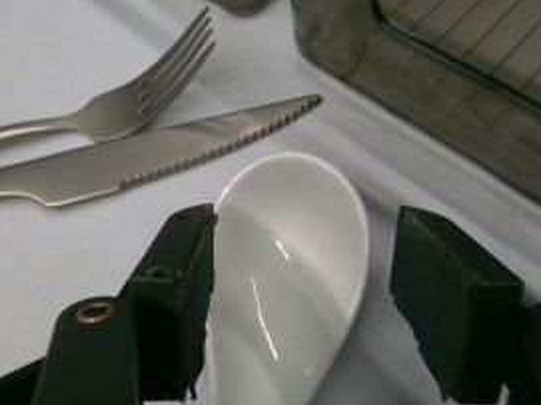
Question: camera to the white ceramic soup spoon at pixel (288,288) distance pls
Answer: approx. 9.6 cm

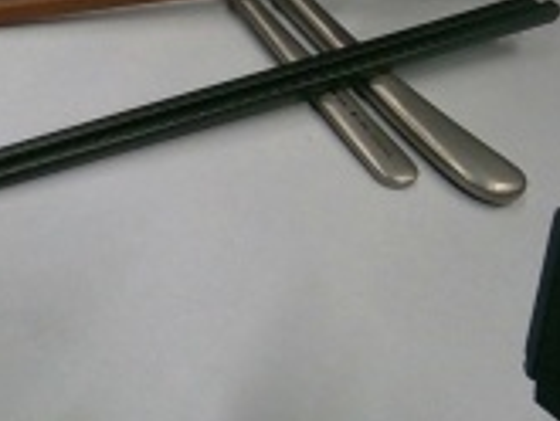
Question: camera to point (534,164) distance pls
Answer: approx. 23.7 cm

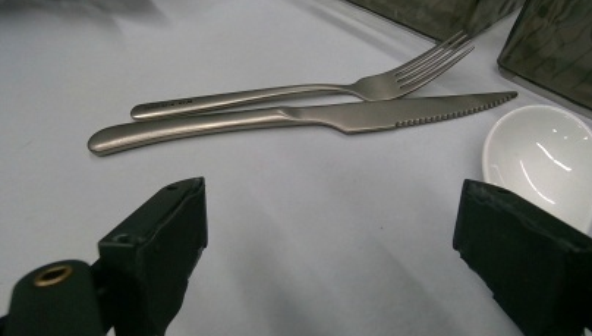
Question: camera to the fork at pixel (296,85) distance pls
Answer: approx. 18.4 cm

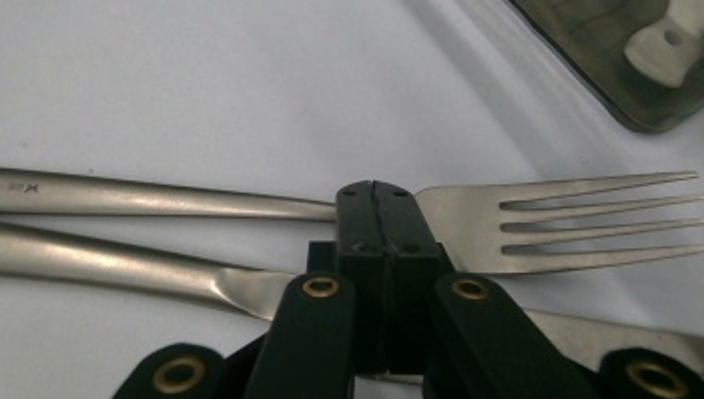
Question: camera to point (121,127) distance pls
Answer: approx. 11.9 cm

